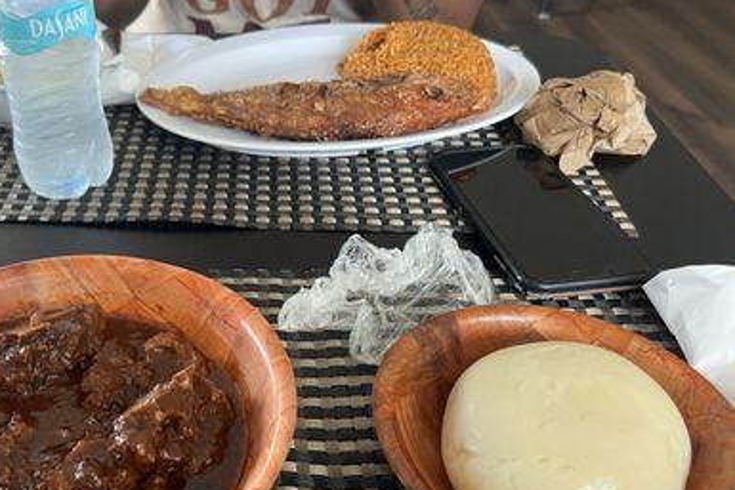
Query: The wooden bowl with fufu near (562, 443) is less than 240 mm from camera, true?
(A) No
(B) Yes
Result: (A) No
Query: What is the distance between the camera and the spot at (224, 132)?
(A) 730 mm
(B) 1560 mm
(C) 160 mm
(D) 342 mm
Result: (A) 730 mm
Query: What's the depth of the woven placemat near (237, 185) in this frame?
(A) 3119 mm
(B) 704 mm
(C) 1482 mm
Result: (B) 704 mm
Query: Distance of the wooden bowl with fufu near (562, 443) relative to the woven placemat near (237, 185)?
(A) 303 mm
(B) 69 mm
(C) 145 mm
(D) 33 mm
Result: (A) 303 mm
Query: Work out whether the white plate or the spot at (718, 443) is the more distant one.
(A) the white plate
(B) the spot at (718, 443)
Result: (A) the white plate
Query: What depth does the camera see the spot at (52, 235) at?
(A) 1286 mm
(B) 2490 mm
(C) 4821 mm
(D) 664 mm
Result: (D) 664 mm
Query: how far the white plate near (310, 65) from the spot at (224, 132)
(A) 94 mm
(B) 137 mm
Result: (B) 137 mm
